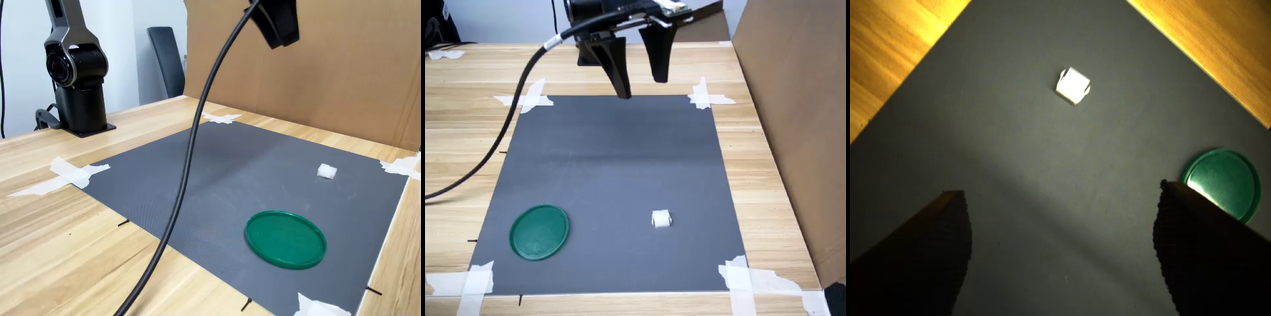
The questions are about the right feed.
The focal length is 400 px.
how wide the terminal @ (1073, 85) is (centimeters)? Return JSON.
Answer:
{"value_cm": 2.6}
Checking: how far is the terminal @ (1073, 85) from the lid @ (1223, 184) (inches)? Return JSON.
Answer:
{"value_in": 6.0}
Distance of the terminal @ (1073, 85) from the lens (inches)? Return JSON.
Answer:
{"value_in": 12.0}
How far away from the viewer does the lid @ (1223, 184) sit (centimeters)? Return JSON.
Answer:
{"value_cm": 33.9}
